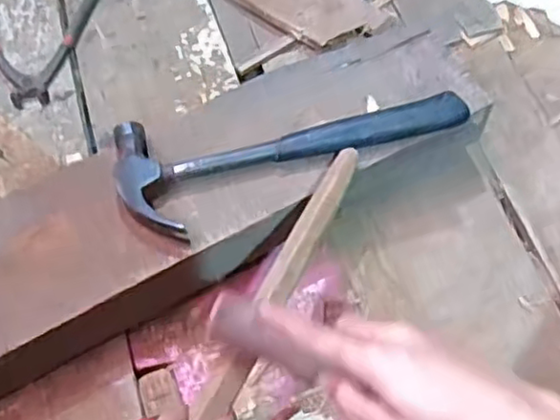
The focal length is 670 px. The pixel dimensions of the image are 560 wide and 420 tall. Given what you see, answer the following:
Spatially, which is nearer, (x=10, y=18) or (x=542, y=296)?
(x=542, y=296)

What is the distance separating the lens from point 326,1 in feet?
2.603

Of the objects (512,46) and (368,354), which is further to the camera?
(512,46)

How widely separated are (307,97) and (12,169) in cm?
31.2

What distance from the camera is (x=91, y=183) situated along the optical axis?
60.6cm

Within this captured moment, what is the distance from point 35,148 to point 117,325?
223 mm

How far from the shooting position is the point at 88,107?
2.524ft

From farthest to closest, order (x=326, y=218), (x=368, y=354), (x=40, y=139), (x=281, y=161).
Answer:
(x=40, y=139)
(x=281, y=161)
(x=326, y=218)
(x=368, y=354)

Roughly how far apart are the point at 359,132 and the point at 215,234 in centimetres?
16.0

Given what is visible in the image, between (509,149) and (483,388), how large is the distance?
0.404 m

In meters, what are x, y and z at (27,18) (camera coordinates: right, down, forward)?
(-0.320, -0.243, 0.840)

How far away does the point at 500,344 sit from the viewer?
2.043ft

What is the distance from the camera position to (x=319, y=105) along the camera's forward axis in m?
0.653

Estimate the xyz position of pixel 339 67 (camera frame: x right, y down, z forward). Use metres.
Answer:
(0.060, -0.144, 0.673)

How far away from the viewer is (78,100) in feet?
2.545

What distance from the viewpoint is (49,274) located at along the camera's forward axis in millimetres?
568

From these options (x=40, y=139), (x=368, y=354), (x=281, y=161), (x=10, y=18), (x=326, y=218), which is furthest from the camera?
(x=10, y=18)

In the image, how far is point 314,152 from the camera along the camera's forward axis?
60.8 centimetres

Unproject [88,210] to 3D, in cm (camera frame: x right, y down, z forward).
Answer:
(-17.1, 0.0, 59.4)

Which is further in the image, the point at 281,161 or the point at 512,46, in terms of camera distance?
the point at 512,46

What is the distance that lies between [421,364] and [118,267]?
0.929ft

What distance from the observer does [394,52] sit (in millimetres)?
669

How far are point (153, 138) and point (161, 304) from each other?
160mm
